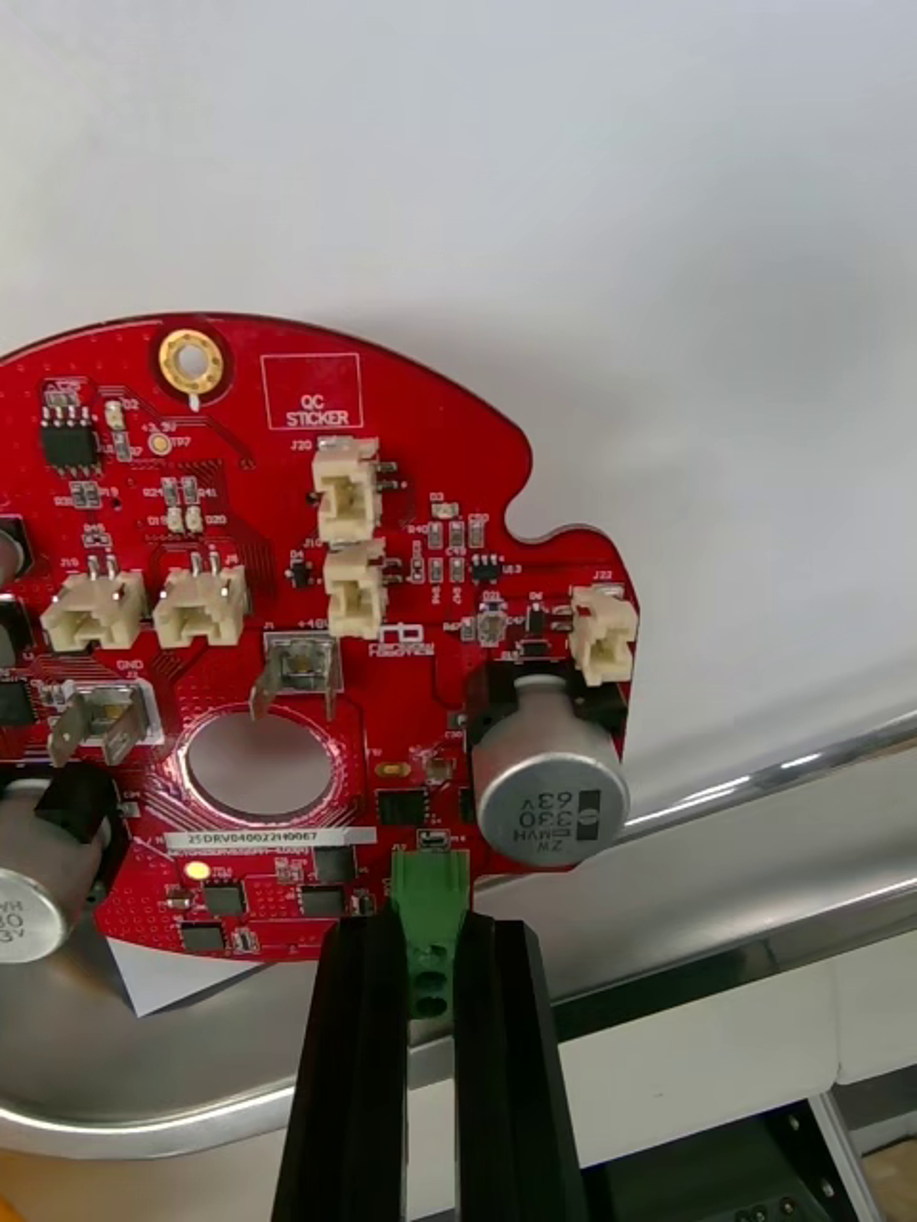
- Euclidean distance the white-outlined box at (314,392) to the narrow white label strip at (268,839) (cm): 6.6
- Euclidean distance the silver cylindrical capacitor at (553,785) to the round red circuit board at (287,631) (cm): 3.9
- the white-outlined box physical width (cm): 1.1
- camera-nearest of the silver cylindrical capacitor and the narrow white label strip: silver cylindrical capacitor
